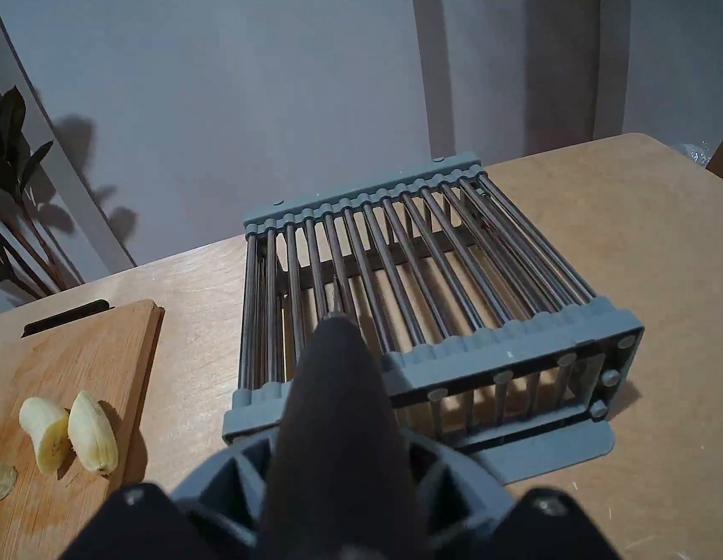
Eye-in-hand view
Camera-to-spot at (234,89) range?

Roughly 1416 mm.

Estimate depth: the spot at (655,396).

It's about 251 mm away.

Which has the larger distance to the camera, the spot at (174,273) or the spot at (274,410)?

The spot at (174,273) lies farther out.

Please give distance of the spot at (655,396) from the spot at (234,89).

Close to 1525 mm.

Find the depth of the spot at (640,145).

About 505 mm from the camera.

Give the depth of the spot at (23,381) relative to the camera.

The spot at (23,381) sits about 355 mm away.

